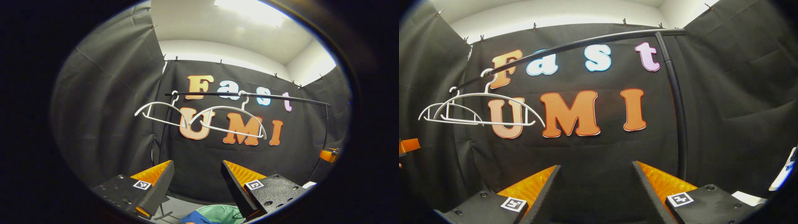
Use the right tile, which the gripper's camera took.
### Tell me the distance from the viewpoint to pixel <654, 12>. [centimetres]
204.0 centimetres

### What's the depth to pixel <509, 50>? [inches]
37.0 inches

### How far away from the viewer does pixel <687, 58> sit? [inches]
44.8 inches

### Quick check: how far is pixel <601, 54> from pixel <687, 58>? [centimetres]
86.4 centimetres

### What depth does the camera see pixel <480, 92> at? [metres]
0.782 metres

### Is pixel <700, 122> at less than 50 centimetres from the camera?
No

